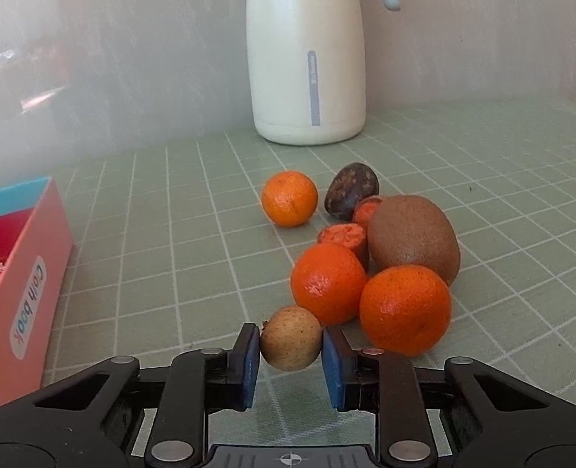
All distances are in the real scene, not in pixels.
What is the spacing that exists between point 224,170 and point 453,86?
40.1 cm

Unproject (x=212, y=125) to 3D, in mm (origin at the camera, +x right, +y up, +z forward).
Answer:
(-100, 143, 512)

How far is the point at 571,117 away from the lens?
0.498 meters

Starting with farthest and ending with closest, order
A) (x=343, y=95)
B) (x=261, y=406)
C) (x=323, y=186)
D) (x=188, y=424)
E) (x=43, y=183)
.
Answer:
(x=343, y=95) > (x=323, y=186) > (x=43, y=183) > (x=261, y=406) > (x=188, y=424)

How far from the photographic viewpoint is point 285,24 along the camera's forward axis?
36.3 cm

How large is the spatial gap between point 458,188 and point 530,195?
0.217 ft

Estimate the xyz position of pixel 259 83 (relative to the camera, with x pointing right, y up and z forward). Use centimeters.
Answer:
(-3.0, 16.0, 41.0)

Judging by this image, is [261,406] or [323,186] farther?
[323,186]

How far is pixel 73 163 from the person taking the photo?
483 mm

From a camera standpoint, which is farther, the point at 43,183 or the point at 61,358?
the point at 43,183

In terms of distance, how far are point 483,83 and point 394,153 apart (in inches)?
12.75

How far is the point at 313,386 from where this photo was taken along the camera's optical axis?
17.2 cm

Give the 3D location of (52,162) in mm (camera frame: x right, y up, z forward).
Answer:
(-317, 96, 474)

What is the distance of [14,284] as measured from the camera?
0.170 metres

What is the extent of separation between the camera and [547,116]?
1.645ft

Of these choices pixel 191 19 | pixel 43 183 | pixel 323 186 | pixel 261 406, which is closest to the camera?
pixel 261 406

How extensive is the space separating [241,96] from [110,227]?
0.898 feet

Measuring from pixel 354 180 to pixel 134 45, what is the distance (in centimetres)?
34.6

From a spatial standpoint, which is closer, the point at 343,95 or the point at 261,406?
the point at 261,406

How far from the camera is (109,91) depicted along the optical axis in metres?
0.455

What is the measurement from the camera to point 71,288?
0.244m

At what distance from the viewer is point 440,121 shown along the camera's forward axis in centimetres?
46.7

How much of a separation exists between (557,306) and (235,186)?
0.892ft
